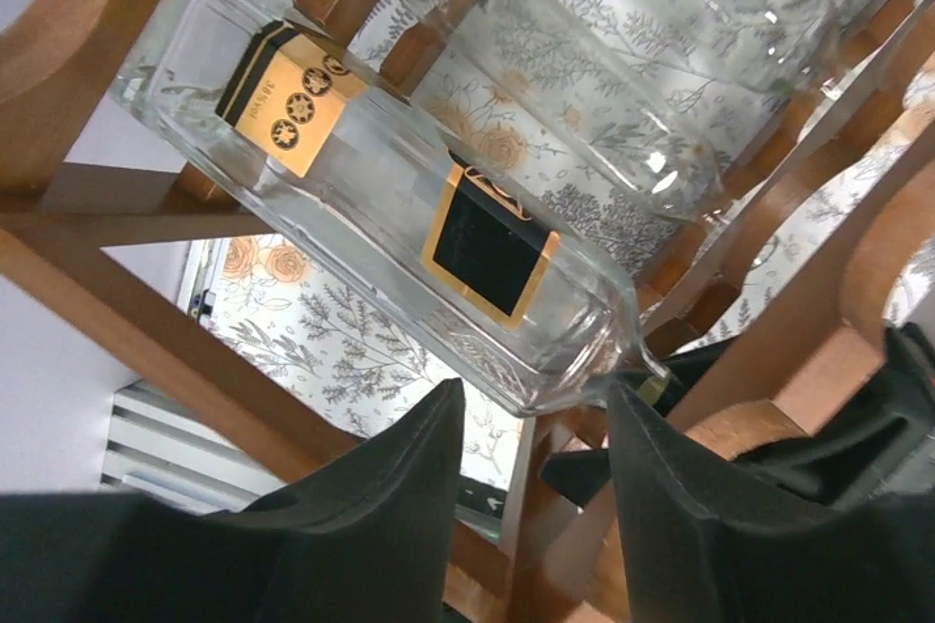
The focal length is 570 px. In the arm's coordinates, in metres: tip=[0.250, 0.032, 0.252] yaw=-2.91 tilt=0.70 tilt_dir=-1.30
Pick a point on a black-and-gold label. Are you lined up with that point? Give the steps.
Black-and-gold label: at (291, 88)
Going straight down, the gripper lands at: (544, 345)
Offset right in the image ≈ -0.085 m
Offset up in the image ≈ 0.088 m
Image right, in the arm's axes = (cos(yaw), sin(yaw)) = (cos(-2.91), sin(-2.91)) = (-0.973, -0.230)
Image up, in the arm's axes = (-sin(yaw), cos(yaw)) = (0.230, -0.973)
Move = offset right × image right + offset up × image up = -0.085 × (-0.973, -0.230) + 0.088 × (0.230, -0.973) = (0.103, -0.066) m
Target = tip + move = (0.250, 0.032) + (0.103, -0.066) = (0.353, -0.034) m
Length of the move = √(0.103² + (-0.066)²) = 0.122 m
Lined up (within 0.02 m)? 0.122 ≥ 0.02, so no
